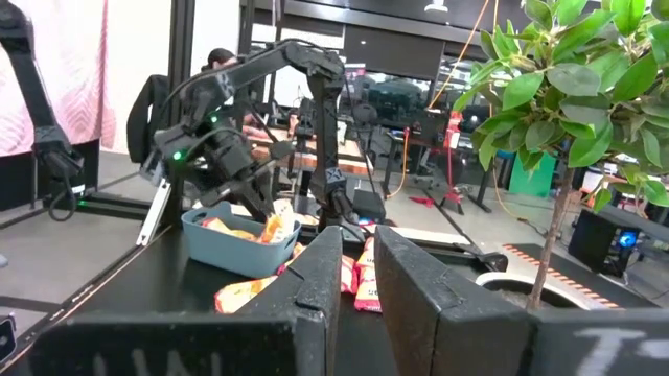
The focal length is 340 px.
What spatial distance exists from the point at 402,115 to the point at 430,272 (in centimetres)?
464.3

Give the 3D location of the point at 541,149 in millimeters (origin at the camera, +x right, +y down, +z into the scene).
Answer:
(188, -32, 306)

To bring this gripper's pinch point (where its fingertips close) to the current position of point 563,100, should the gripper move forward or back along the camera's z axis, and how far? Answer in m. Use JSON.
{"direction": "forward", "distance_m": 0.160}

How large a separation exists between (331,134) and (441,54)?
4.14 m

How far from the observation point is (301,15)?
4267mm

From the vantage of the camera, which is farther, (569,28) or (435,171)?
(435,171)

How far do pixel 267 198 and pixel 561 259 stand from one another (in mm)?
3814

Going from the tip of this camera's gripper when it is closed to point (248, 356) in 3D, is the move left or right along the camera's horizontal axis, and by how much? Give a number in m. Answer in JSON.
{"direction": "left", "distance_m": 0.019}

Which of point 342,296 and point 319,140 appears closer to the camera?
point 342,296

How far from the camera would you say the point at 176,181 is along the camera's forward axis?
0.72 meters

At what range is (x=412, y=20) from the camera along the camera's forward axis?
4178 millimetres

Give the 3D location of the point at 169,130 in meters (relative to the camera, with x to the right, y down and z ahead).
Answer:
(-0.258, -0.089, 0.544)

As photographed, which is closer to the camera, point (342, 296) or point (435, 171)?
point (342, 296)

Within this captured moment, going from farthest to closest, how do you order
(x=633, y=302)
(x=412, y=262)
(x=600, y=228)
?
(x=600, y=228), (x=633, y=302), (x=412, y=262)

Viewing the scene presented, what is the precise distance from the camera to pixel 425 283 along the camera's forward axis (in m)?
0.07

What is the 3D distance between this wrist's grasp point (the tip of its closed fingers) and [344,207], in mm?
667

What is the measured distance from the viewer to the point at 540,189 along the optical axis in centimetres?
559.5

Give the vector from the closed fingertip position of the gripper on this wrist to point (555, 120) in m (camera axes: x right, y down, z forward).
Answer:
(0.180, -0.074, 0.182)

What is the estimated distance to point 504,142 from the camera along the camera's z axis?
1.104 ft

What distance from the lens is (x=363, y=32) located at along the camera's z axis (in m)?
4.30

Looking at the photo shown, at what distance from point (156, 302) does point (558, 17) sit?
1.900 feet

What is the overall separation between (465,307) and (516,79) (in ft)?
0.96

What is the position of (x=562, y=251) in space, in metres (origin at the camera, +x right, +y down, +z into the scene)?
(2.463, 0.696, 3.636)

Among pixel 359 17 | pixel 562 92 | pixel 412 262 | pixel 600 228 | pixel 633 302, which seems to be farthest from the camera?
pixel 359 17

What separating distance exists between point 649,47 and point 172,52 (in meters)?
0.73

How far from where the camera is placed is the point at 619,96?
27.4 cm

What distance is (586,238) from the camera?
344.0cm
